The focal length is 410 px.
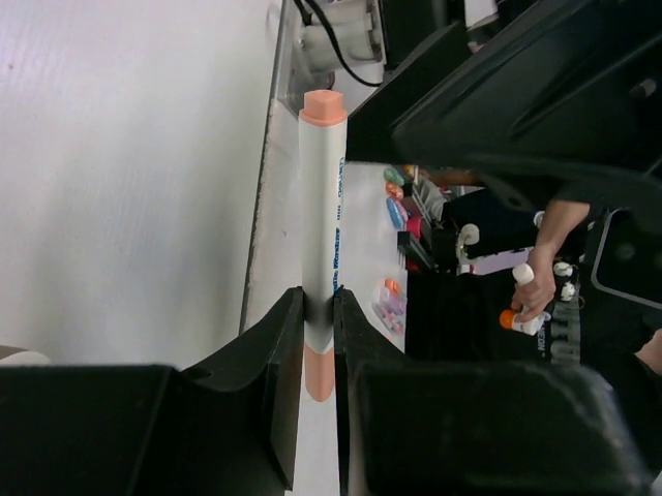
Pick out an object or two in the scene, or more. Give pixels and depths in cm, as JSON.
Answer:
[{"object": "white pen", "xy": [322, 207], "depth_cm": 11.6}]

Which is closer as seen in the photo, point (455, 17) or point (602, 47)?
point (602, 47)

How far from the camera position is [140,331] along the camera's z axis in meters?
0.238

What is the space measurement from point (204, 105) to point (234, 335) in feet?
0.581

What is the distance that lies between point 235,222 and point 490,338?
2.728 ft

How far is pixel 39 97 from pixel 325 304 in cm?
16.9

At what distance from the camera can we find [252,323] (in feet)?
1.116

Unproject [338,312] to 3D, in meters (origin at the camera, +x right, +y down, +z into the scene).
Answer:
(0.001, 0.018, 0.116)

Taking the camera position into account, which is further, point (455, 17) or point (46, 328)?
point (455, 17)

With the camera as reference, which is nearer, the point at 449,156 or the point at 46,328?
the point at 449,156

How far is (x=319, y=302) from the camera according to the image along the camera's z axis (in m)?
0.136

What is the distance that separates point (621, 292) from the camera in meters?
0.197

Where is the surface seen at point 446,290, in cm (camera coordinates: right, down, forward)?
(29.2, 11.1, 106.1)

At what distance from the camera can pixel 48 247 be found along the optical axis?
0.189 meters

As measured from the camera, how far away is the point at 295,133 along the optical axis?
41.9 cm

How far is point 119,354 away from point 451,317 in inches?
35.91

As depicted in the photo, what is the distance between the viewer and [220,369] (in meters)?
0.076

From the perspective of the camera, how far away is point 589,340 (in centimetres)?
91.3
